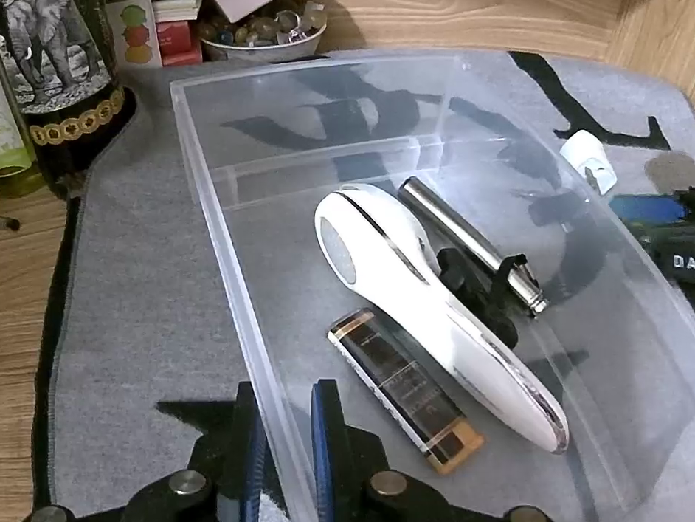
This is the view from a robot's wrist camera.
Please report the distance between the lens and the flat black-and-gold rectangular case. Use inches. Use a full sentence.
The distance between the lens and the flat black-and-gold rectangular case is 6.8 in.
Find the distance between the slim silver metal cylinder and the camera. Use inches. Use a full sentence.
The z-distance from the camera to the slim silver metal cylinder is 8.6 in.
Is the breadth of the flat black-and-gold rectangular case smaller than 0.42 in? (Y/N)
N
